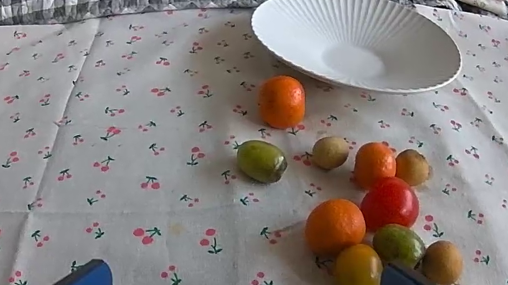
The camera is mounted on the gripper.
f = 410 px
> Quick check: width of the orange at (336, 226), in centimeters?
Around 3.8 cm, I'd say.
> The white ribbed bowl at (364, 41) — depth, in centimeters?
It's 43.6 cm away.
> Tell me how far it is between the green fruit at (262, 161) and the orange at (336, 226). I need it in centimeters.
About 7.3 cm.
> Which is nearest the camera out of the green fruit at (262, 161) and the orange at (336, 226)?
Looks like the orange.
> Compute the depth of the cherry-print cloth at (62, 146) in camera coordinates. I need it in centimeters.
31.4 cm from the camera.
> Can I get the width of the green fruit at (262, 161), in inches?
1.4 in wide.
